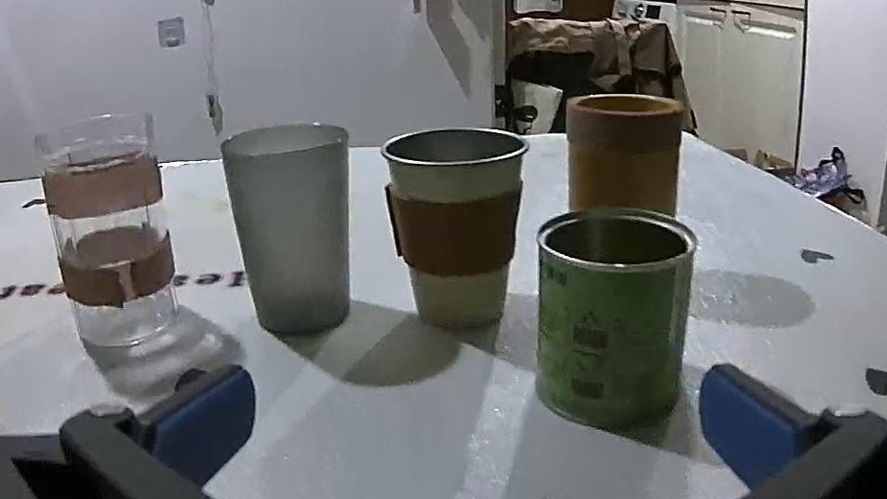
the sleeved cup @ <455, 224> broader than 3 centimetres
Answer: yep
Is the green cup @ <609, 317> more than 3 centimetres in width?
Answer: yep
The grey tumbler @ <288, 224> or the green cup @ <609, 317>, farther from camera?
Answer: the grey tumbler
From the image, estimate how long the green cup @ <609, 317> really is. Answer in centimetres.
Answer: Estimated 10.9 centimetres.
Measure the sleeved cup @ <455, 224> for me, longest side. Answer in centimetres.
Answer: I'd say 12.1 centimetres.
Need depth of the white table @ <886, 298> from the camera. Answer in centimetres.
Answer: Maybe 40.5 centimetres.
